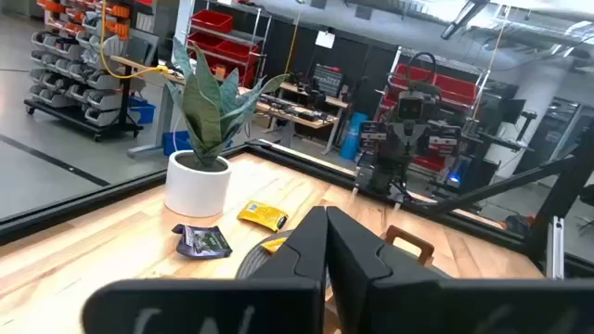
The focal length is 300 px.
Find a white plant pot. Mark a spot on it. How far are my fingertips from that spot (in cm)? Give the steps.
Where the fingertips would meet: pixel (327, 222), depth ≈ 11.0 cm
White plant pot: pixel (195, 186), depth ≈ 43.3 cm
Forward = object depth - fingertip depth = 43.3 - 11.0 = 32.3 cm
Right of the fingertips ≈ -16.0 cm
Down from the fingertips ≈ 0.6 cm
Straight-line distance = √(forward² + right² + down²) = √(32.3² + (-16.0)² + 0.6²) = 36.1 cm
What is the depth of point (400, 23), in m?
4.476
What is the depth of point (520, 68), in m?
4.177
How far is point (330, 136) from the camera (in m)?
4.158
